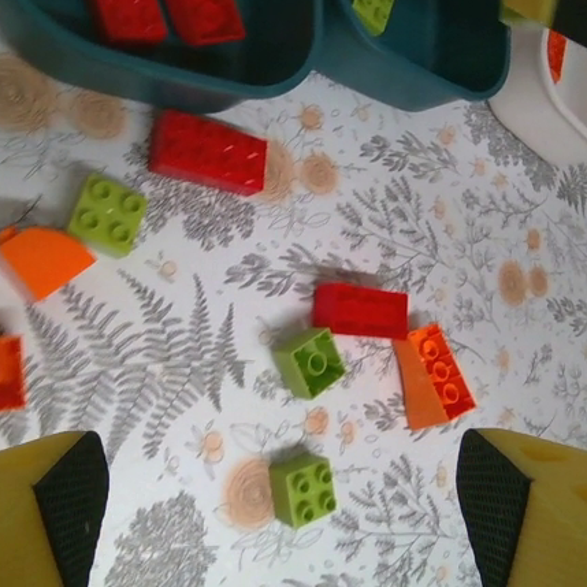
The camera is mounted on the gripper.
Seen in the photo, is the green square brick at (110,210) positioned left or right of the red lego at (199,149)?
left
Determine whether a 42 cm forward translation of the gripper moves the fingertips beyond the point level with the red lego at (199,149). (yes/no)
yes
